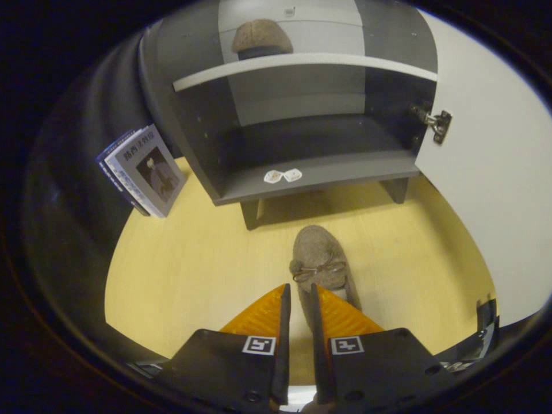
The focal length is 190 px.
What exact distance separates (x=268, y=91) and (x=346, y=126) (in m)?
0.227

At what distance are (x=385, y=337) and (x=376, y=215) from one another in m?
0.317

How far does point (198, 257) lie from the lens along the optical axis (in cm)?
35.0

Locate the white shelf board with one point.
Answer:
[313, 59]

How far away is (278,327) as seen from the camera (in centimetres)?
8.4

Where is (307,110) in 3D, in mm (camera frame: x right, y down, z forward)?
(77, -307, 454)

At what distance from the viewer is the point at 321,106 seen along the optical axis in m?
0.442

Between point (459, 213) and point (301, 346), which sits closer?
point (459, 213)

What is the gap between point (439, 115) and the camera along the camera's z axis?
151mm

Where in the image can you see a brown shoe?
(319, 259)

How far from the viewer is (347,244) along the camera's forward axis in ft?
0.997

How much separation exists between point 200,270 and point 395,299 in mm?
349

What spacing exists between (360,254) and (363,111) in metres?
0.461

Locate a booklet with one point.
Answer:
[142,169]

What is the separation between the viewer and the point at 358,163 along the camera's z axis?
0.279 metres

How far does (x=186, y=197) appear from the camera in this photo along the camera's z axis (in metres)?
0.505

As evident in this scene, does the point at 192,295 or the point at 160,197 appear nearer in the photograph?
the point at 192,295

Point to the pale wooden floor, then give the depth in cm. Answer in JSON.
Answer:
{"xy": [180, 275], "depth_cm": 32.8}

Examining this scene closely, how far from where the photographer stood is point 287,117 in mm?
469

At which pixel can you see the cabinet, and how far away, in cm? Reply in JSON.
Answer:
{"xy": [313, 172], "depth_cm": 27.8}

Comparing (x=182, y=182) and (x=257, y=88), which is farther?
(x=182, y=182)

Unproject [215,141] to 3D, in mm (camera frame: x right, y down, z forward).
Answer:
(-106, -127, 293)
